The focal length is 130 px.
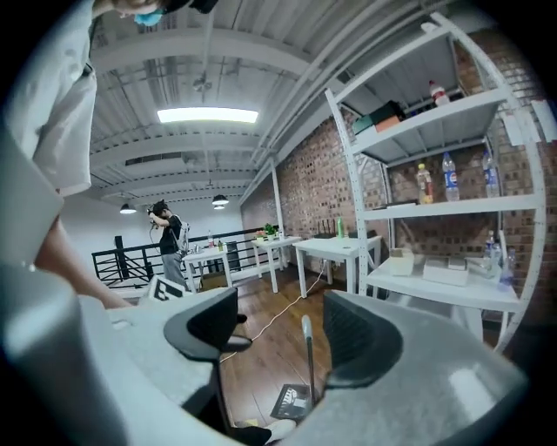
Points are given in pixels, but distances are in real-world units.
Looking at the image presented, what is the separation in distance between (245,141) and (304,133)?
1.24m

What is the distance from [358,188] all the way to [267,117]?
2.13m

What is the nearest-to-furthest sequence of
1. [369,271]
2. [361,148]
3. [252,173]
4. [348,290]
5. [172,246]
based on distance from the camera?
[361,148] → [348,290] → [369,271] → [172,246] → [252,173]

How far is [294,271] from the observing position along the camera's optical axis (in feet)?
8.07

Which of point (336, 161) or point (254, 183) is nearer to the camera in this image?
point (336, 161)

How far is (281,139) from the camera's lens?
232.7 centimetres

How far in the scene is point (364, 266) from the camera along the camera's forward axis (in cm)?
73.4

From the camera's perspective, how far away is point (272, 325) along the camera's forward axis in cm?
111.8

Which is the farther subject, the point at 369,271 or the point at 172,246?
the point at 172,246

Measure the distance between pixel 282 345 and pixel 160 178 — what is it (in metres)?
4.53

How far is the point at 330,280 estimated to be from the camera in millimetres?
1747

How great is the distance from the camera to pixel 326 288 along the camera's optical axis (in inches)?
65.03

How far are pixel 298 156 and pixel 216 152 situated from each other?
6.213 feet

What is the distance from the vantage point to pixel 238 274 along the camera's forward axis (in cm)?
247.0

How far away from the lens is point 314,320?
1099mm

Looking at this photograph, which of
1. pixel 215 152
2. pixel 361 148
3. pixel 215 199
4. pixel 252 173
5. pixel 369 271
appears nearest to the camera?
pixel 361 148

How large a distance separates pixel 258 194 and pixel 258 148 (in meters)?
1.84

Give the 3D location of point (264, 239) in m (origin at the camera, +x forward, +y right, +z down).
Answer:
(2.030, -0.257, 0.263)

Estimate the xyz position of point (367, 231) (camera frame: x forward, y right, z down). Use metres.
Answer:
(1.154, 0.852, 0.089)

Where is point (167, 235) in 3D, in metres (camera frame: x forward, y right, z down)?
(1.427, -1.497, 0.177)

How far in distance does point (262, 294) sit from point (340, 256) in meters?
1.33

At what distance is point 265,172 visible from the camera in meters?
3.32

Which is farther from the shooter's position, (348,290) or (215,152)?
(215,152)
